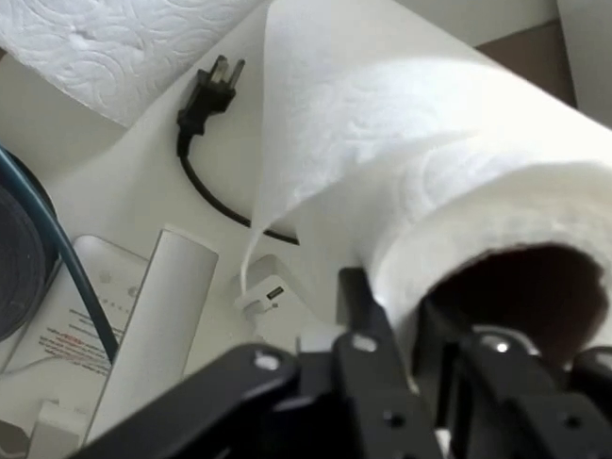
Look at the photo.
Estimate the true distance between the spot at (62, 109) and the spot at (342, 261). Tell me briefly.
Straight line: 13.3 in.
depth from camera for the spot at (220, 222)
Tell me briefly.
I'd say 19.4 in.
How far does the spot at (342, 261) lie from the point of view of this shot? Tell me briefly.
6.4 in from the camera.
